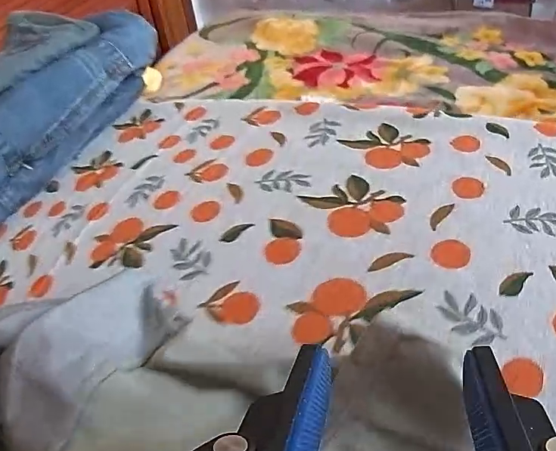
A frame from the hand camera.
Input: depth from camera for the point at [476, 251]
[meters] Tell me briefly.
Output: It's roughly 0.233 m from the lens.
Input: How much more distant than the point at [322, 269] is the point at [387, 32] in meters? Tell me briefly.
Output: 0.897 m.
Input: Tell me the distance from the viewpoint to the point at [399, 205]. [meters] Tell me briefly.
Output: 0.274 m or so.
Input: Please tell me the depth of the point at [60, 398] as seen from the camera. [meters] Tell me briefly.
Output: It's 0.150 m away.
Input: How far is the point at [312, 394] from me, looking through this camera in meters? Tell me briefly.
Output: Depth: 0.097 m.
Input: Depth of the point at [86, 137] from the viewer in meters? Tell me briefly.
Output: That's 0.417 m.
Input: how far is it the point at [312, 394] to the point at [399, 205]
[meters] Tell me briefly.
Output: Best guess: 0.195 m.
